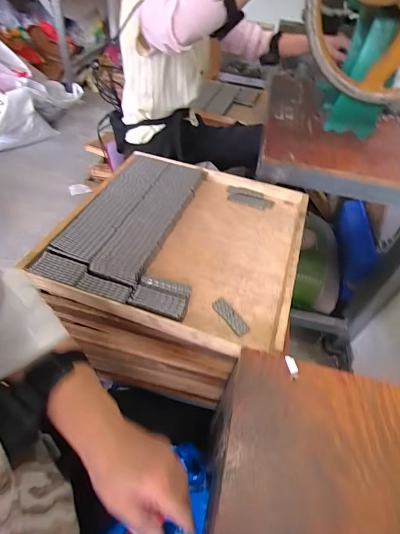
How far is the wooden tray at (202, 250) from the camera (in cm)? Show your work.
Opposite edges: (107, 305), (283, 349)
True span: about 32.8 cm
Apparent span = sqrt((283 - 107)^2 + (349 - 305)^2) = 181 px
Focal length: about 320 px
Distance = focal length * true span / apparent span = 320 * 32.8 / 181 = 58.0 cm
